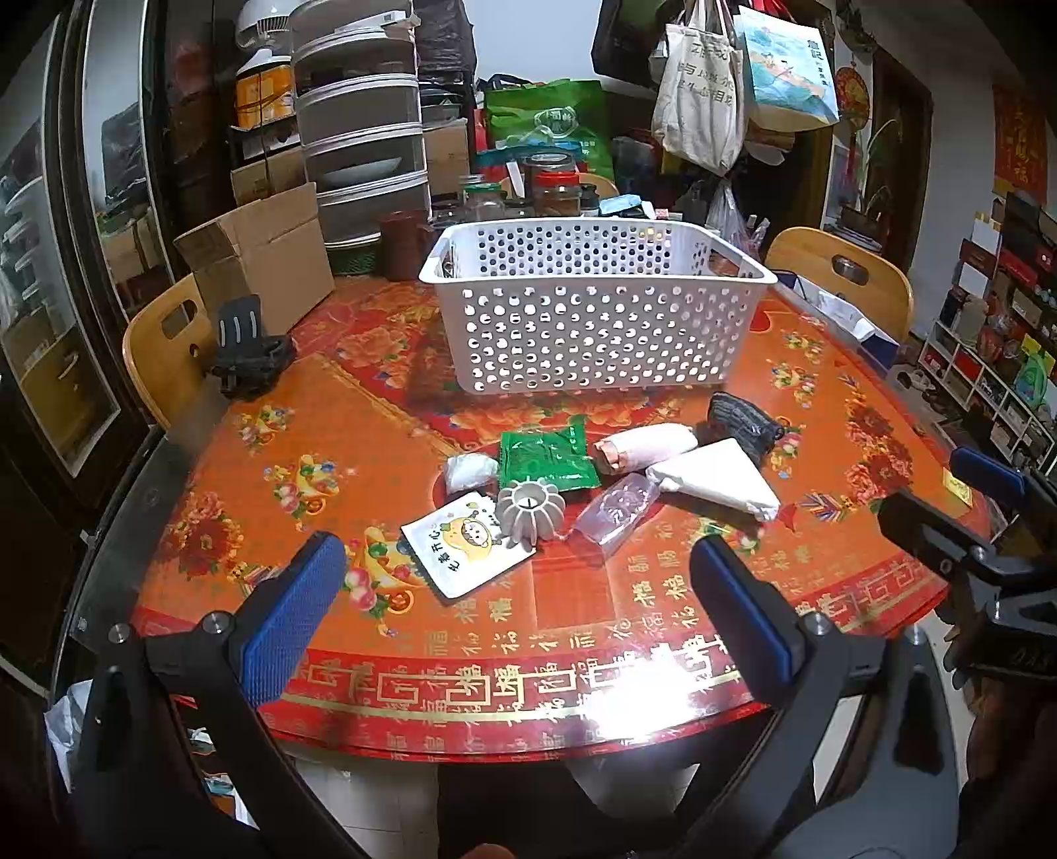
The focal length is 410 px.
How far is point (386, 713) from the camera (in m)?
0.171
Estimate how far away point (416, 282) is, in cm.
63.1
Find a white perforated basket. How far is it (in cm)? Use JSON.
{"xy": [545, 302], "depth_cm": 30.0}
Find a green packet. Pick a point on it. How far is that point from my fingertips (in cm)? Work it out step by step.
Where the fingertips would meet: at (517, 523), depth ≈ 13.1 cm
Green packet: at (555, 457), depth ≈ 29.8 cm
Ahead = object depth - fingertip depth = 29.8 - 13.1 = 16.7 cm
Right of the fingertips ≈ 2.8 cm
Down from the fingertips ≈ -0.5 cm
Distance = √(ahead² + right² + down²) = √(16.7² + 2.8² + (-0.5)²) = 16.9 cm
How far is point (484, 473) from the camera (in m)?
0.280
